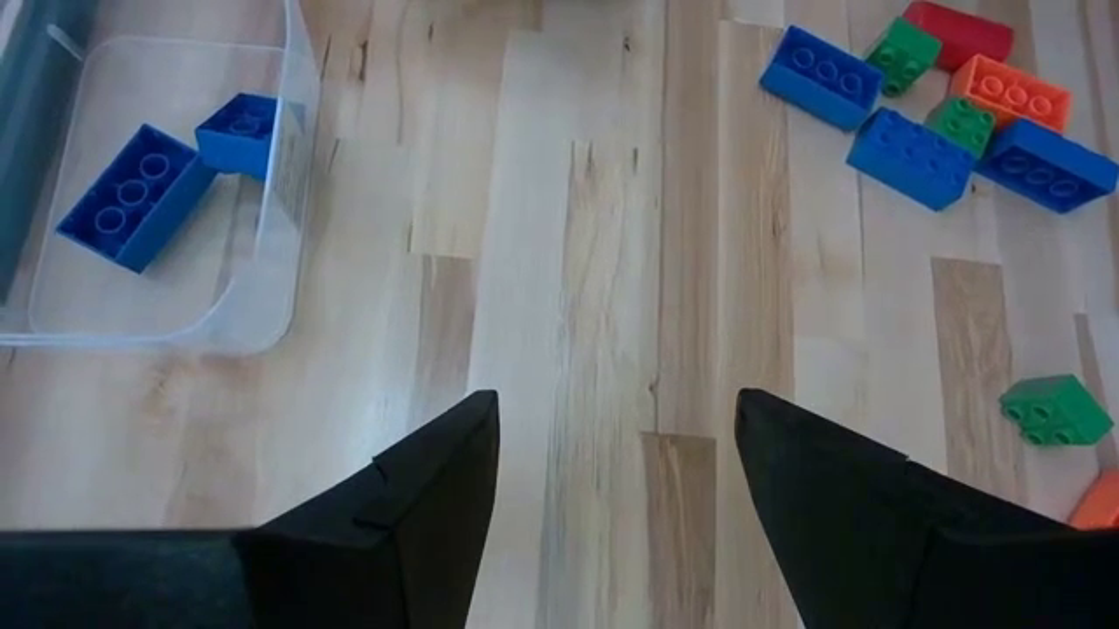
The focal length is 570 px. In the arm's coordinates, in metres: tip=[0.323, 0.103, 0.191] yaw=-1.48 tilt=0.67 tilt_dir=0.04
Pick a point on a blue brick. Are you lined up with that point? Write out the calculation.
Blue brick: at (903, 154)
Where the gripper would land if it went straight down: (574, 473)
Error right in the picture ≈ 0.191 m
Error up in the picture ≈ 0.175 m
Picture right, in the arm's axes = (cos(yaw), sin(yaw)) = (cos(-1.48), sin(-1.48)) = (0.091, -0.996)
Picture up, in the arm's axes = (-sin(yaw), cos(yaw)) = (0.996, 0.091)
Move = error right · picture right + error up · picture up = 0.191 · (0.091, -0.996) + 0.175 · (0.996, 0.091) = (0.192, -0.174) m
Goal = tip + move = (0.323, 0.103) + (0.192, -0.174) = (0.515, -0.071) m
Distance to move = √(0.192² + (-0.174)²) = 0.259 m
Lined up (within 0.02 m)? 0.259 ≥ 0.02, so no
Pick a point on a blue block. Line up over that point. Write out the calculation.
Blue block: at (817, 76)
Where the gripper would land if it went straight down: (574, 473)
Error right in the picture ≈ 0.143 m
Error up in the picture ≈ 0.222 m
Picture right, in the arm's axes = (cos(yaw), sin(yaw)) = (cos(-1.48), sin(-1.48)) = (0.091, -0.996)
Picture up, in the arm's axes = (-sin(yaw), cos(yaw)) = (0.996, 0.091)
Move = error right · picture right + error up · picture up = 0.143 · (0.091, -0.996) + 0.222 · (0.996, 0.091) = (0.234, -0.122) m
Goal = tip + move = (0.323, 0.103) + (0.234, -0.122) = (0.557, -0.019) m
Distance to move = √(0.234² + (-0.122)²) = 0.264 m
Lined up before the move (within 0.02 m)? 0.264 ≥ 0.02, so no
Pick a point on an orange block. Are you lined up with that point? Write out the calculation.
Orange block: at (1004, 89)
Where the gripper would land if it went straight down: (574, 473)
Error right in the picture ≈ 0.270 m
Error up in the picture ≈ 0.228 m
Picture right, in the arm's axes = (cos(yaw), sin(yaw)) = (cos(-1.48), sin(-1.48)) = (0.091, -0.996)
Picture up, in the arm's axes = (-sin(yaw), cos(yaw)) = (0.996, 0.091)
Move = error right · picture right + error up · picture up = 0.270 · (0.091, -0.996) + 0.228 · (0.996, 0.091) = (0.252, -0.248) m
Goal = tip + move = (0.323, 0.103) + (0.252, -0.248) = (0.575, -0.145) m
Distance to move = √(0.252² + (-0.248)²) = 0.354 m
Lined up (within 0.02 m)? 0.354 ≥ 0.02, so no
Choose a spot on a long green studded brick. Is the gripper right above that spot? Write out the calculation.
Long green studded brick: at (903, 53)
Where the gripper would land if it went straight down: (574, 473)
Error right in the picture ≈ 0.195 m
Error up in the picture ≈ 0.237 m
Picture right, in the arm's axes = (cos(yaw), sin(yaw)) = (cos(-1.48), sin(-1.48)) = (0.091, -0.996)
Picture up, in the arm's axes = (-sin(yaw), cos(yaw)) = (0.996, 0.091)
Move = error right · picture right + error up · picture up = 0.195 · (0.091, -0.996) + 0.237 · (0.996, 0.091) = (0.254, -0.173) m
Goal = tip + move = (0.323, 0.103) + (0.254, -0.173) = (0.577, -0.070) m
Distance to move = √(0.254² + (-0.173)²) = 0.307 m
Lined up (within 0.02 m)? 0.307 ≥ 0.02, so no
